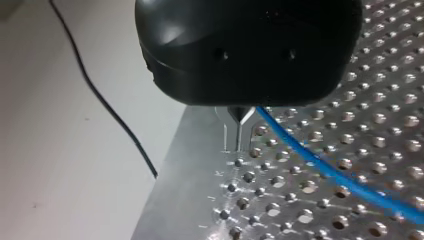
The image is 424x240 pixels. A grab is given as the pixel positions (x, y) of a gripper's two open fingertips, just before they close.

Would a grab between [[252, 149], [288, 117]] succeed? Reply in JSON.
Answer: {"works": true}

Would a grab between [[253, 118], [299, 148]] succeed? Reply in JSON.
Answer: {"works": true}

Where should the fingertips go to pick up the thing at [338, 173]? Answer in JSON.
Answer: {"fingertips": [[240, 150], [309, 138]]}

